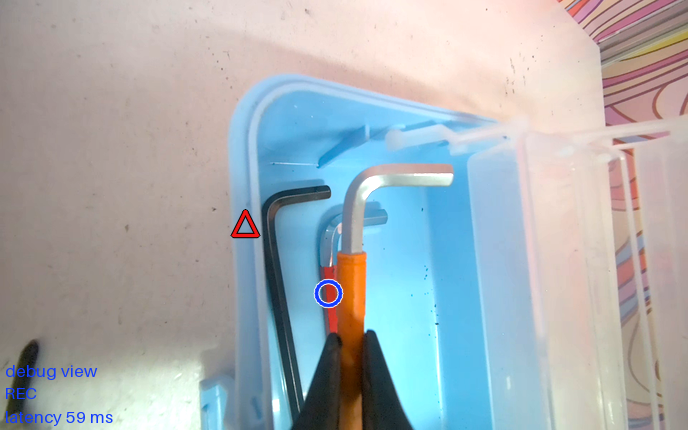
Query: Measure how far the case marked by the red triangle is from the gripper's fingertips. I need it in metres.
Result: 0.060 meters
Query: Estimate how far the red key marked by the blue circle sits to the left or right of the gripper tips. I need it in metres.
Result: left by 0.009 meters
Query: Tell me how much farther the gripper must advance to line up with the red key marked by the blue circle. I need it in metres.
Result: 0.049 meters
